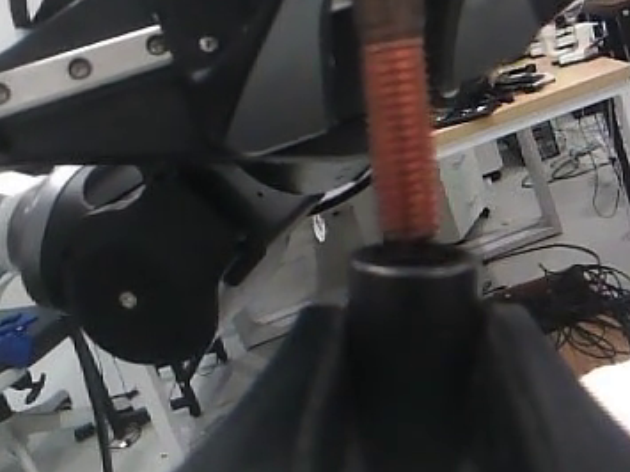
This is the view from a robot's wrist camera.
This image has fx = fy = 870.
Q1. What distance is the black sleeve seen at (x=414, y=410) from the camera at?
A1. I'd estimate 10.9 centimetres.

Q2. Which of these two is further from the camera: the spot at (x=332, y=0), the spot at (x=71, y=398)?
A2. That's the spot at (x=71, y=398).

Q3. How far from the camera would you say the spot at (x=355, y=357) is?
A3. It's about 11.2 centimetres away.

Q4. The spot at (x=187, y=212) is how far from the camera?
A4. I'd say 28.5 centimetres.

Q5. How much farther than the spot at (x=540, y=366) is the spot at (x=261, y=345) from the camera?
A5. Something like 292.5 centimetres.

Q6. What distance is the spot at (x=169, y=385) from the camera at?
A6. 284.1 centimetres from the camera.

